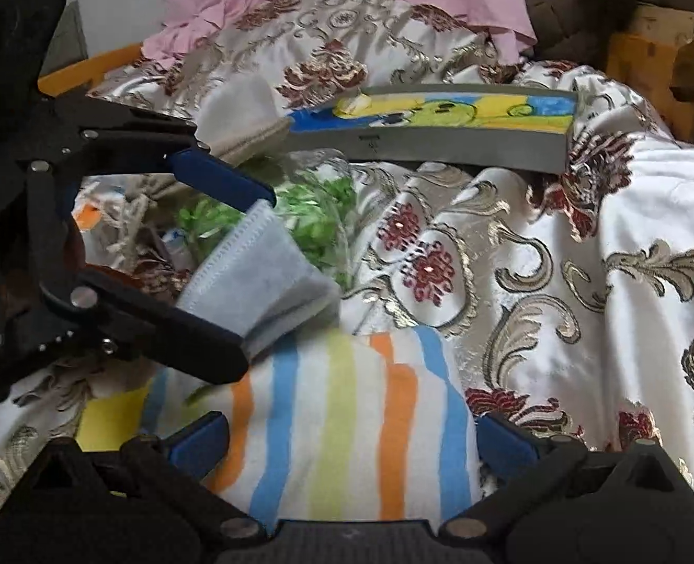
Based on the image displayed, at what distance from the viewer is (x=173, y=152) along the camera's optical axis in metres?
0.165

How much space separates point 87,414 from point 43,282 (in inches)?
4.38

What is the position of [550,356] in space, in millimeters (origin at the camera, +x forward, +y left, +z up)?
(182, -107, -37)

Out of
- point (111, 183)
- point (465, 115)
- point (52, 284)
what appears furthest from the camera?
point (465, 115)

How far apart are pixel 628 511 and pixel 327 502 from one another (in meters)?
0.094

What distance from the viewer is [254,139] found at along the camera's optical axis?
25.0cm

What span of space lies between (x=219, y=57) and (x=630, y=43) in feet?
2.394

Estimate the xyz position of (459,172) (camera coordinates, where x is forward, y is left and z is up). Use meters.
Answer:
(0.325, -0.098, 0.098)

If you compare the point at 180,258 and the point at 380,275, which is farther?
the point at 180,258

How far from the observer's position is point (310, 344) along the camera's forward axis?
16.2 centimetres

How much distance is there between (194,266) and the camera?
291mm

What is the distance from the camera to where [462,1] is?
2.554 ft

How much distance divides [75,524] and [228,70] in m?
0.743

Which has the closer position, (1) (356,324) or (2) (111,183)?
(1) (356,324)

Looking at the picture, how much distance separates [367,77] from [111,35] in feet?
4.308

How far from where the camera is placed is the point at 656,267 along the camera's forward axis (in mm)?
162

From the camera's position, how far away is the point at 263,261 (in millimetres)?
144

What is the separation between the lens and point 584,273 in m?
0.220

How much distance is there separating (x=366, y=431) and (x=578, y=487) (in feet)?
0.261

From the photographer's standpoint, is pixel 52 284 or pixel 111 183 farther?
pixel 111 183

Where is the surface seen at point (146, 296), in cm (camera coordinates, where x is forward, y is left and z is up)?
(9.3, 5.3, -0.3)

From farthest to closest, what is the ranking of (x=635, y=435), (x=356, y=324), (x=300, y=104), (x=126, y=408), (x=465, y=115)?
(x=300, y=104) > (x=465, y=115) > (x=356, y=324) > (x=126, y=408) > (x=635, y=435)

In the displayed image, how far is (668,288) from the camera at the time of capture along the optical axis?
0.151 m
